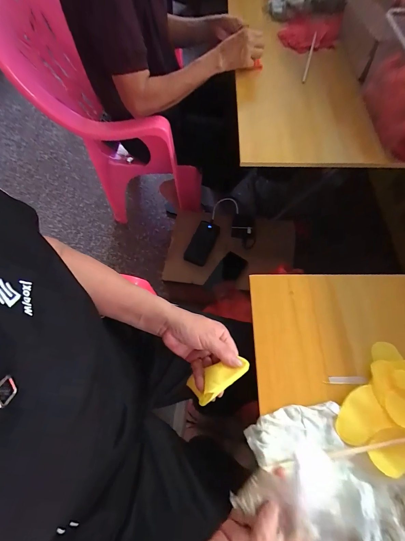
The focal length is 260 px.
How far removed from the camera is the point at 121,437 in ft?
1.19

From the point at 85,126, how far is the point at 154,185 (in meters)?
0.52

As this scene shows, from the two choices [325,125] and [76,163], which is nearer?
[325,125]

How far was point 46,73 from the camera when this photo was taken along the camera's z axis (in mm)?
752

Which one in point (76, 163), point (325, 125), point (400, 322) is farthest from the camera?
point (76, 163)

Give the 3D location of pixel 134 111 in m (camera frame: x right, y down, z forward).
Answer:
(-0.167, -0.388, 0.637)

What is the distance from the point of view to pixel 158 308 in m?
0.38

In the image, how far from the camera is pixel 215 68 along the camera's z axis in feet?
2.14

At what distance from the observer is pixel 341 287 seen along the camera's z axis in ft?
1.53

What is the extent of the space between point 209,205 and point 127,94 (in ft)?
2.08

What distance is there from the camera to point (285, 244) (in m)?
0.87

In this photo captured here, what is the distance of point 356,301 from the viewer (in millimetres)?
462

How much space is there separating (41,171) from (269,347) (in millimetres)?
1406

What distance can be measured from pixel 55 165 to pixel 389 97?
139.4 cm

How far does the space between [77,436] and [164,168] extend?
741mm

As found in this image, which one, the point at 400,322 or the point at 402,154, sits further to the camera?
the point at 402,154

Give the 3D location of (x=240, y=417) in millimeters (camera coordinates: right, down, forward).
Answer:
(104, 400, 709)

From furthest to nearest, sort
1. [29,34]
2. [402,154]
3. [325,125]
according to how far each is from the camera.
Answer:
[325,125]
[29,34]
[402,154]

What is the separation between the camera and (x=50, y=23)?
2.524 ft

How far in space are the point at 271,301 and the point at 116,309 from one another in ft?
0.91

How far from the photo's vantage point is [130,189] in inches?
48.63

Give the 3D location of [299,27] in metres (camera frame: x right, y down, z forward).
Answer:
(0.297, -0.742, 0.796)

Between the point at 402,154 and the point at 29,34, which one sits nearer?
the point at 402,154
